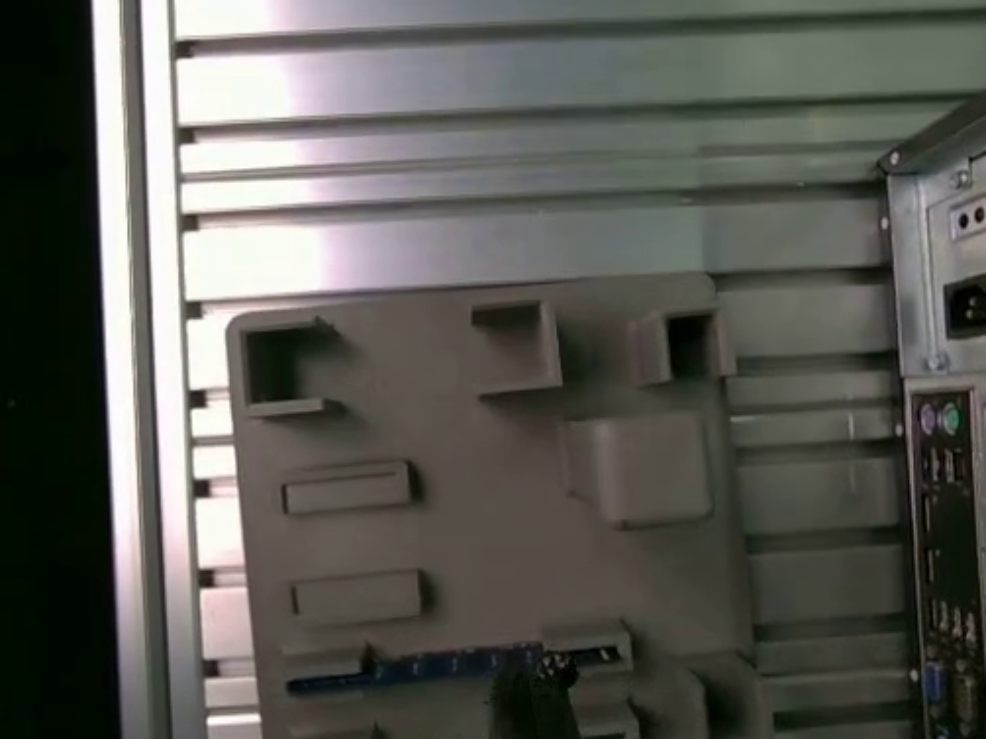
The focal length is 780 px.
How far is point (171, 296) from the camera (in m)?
0.347
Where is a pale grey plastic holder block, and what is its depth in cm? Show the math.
Location: (496, 473)
Opposite edges: (246, 551), (736, 509)
Size in the image = sqrt((736 - 246)^2 + (551 - 509)^2) = 492 px
Physical size: about 21.6 cm
Distance from the camera = focal length * physical size / size in the image = 780 * 21.6 / 492 = 34.2 cm
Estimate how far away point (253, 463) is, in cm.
33.9
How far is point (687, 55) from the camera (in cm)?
35.5
